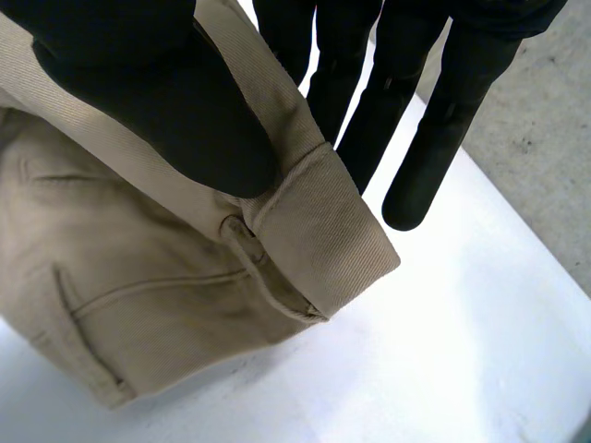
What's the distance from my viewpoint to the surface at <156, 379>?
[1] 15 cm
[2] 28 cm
1
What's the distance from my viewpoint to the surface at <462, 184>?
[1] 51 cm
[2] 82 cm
1
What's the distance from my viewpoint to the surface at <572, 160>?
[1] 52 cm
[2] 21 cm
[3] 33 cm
1
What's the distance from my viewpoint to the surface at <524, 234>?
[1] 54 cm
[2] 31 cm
1
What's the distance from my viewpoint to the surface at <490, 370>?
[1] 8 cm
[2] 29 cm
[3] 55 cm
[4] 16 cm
2
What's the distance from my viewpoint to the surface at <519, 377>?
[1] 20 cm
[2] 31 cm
2
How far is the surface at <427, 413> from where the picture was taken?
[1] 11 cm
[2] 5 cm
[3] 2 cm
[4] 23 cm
4
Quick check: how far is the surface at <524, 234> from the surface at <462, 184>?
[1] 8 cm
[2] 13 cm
2
